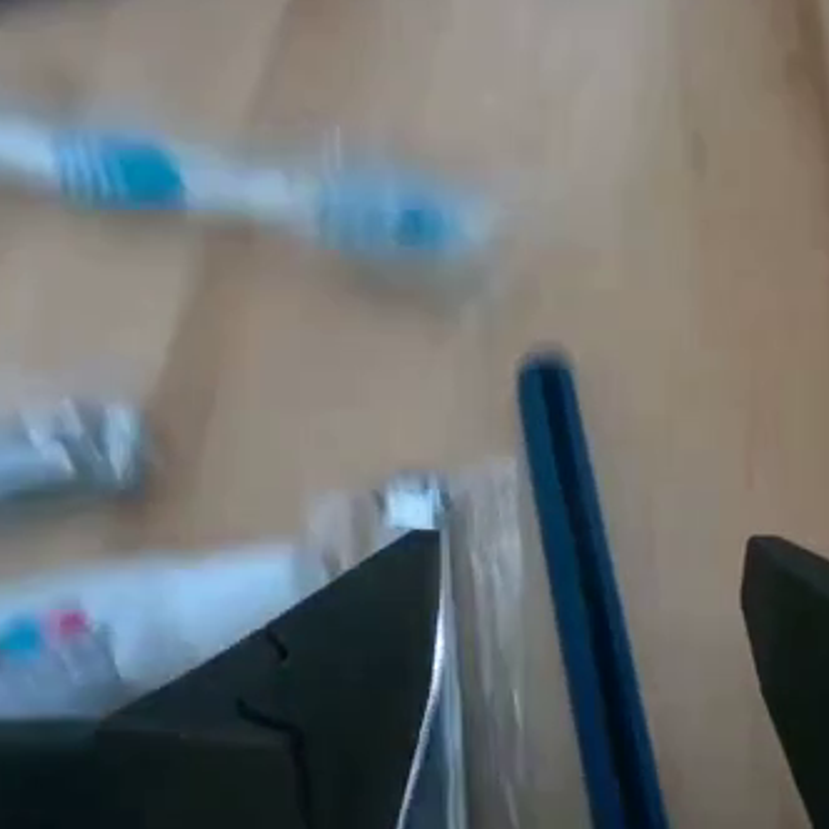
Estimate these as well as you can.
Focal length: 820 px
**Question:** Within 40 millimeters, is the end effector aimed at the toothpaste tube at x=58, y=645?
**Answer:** Nope.

